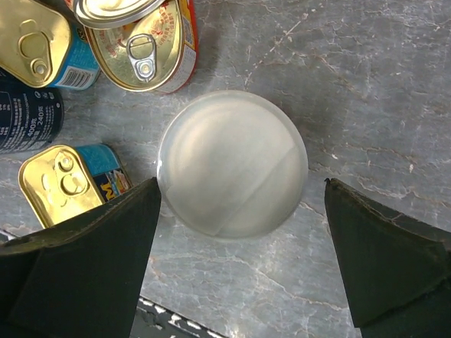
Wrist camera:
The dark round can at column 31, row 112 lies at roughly 0.227 meters from the camera.
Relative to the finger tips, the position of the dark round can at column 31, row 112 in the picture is higher.
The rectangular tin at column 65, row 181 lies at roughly 0.216 meters from the camera.
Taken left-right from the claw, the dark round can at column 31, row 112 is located 0.161 meters left.
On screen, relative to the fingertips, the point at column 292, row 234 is lower.
